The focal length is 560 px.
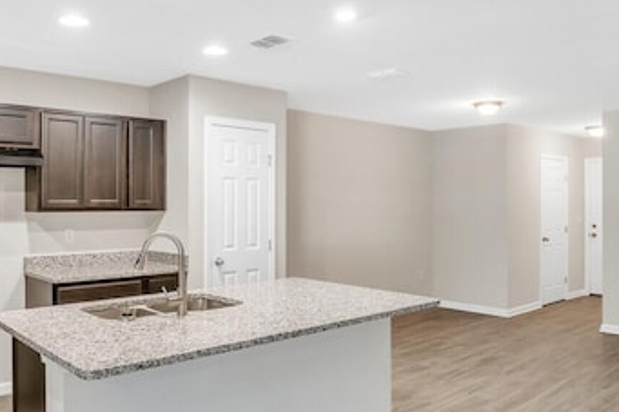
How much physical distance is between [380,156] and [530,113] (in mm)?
1790

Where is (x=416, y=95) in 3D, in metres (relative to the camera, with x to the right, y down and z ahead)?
(1.02, -1.07, 5.56)

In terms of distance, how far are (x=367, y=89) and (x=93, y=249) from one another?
9.32 feet

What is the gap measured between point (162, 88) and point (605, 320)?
5378 millimetres

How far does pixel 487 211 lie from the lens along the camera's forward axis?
7543 millimetres

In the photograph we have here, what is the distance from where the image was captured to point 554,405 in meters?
4.26

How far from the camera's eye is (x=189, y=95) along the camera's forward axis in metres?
4.50

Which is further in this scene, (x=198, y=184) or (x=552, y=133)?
(x=552, y=133)

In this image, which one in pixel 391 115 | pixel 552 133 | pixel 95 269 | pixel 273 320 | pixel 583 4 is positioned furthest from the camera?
pixel 552 133

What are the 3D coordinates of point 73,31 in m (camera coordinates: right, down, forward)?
(-1.47, -1.09, 3.40)

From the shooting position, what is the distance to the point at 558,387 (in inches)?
184

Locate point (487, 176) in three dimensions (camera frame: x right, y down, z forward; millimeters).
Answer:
(2293, -380, 7567)

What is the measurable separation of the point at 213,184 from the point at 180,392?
8.09 ft

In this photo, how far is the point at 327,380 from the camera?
3003 mm

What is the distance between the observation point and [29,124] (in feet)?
13.4

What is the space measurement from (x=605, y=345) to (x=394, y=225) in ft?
8.72

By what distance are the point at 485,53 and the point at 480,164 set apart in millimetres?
3731

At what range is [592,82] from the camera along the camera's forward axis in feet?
16.7

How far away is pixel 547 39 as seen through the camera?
148 inches

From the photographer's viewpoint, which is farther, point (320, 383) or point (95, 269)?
point (95, 269)

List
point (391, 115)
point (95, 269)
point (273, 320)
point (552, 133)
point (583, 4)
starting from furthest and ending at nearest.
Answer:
point (552, 133), point (391, 115), point (95, 269), point (583, 4), point (273, 320)

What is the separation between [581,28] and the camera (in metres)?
3.53

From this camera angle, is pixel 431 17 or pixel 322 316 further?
pixel 431 17
